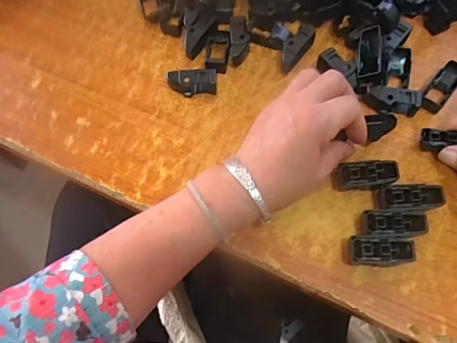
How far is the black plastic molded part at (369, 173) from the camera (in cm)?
35.5
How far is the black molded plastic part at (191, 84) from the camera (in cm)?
39.6
